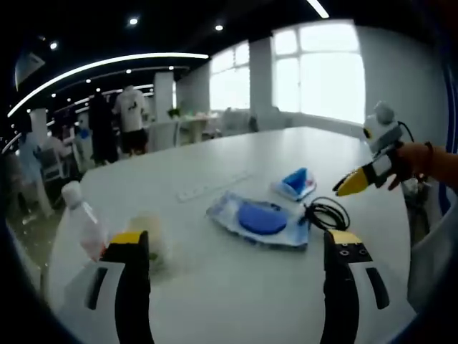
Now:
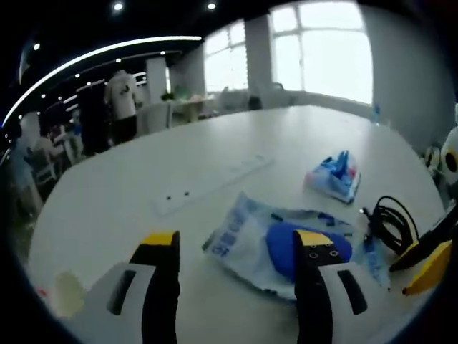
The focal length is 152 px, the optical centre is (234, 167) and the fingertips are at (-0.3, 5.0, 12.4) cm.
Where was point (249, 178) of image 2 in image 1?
[236, 185]
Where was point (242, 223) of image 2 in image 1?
[226, 203]
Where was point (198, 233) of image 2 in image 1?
[202, 208]
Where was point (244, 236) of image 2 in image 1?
[227, 208]
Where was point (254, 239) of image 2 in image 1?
[232, 210]
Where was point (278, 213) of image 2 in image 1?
[247, 201]
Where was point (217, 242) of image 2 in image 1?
[214, 209]
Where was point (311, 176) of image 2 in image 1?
[273, 183]
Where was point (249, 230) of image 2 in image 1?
[229, 206]
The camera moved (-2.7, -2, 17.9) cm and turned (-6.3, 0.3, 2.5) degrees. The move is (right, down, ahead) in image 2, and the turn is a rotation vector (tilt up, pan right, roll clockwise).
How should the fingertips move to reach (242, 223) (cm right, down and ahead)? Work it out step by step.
Same point in image 1: (226, 203)
Lens distortion: small
Corrected for the turn = (226, 203) rotated by (6.3, -0.3, -2.5) degrees = (227, 186)
Disparity in y = 186 - 223 = -37 px
Pixels from centre = 186 - 167 = 19 px
Depth = (focal length · move down - pixels from centre · move ahead) / disparity = (152 · (-2) - 19 · 17.9) / (-37) = (-304 - 340.1) / (-37) = -644.1 / (-37) = 17.4 cm
Right of the camera ≈ 0.9 cm
Down from the camera ≈ 6.6 cm
From the fingertips = (right, down, depth) - fingertips = (0.9, 6.6, 17.4) - (-0.3, 5.0, 12.4) = (1.2, 1.6, 5.0) cm
Is that point where the fingertips would close? no
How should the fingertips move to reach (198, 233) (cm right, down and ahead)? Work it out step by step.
Same point in image 1: (202, 208)
Lens distortion: small
Corrected for the turn = (202, 208) rotated by (6.3, -0.3, -2.5) degrees = (203, 192)
Disparity in y = 192 - 233 = -41 px
Pixels from centre = 192 - 167 = 25 px
Depth = (focal length · move down - pixels from centre · move ahead) / disparity = (152 · (-2) - 25 · 17.9) / (-41) = (-304 - 447.5) / (-41) = -751.5 / (-41) = 18.3 cm
Right of the camera ≈ -4.8 cm
Down from the camera ≈ 8.7 cm
From the fingertips = (right, down, depth) - fingertips = (-4.8, 8.7, 18.3) - (-0.3, 5.0, 12.4) = (-4.5, 3.7, 5.9) cm
Is that point where the fingertips would close? no
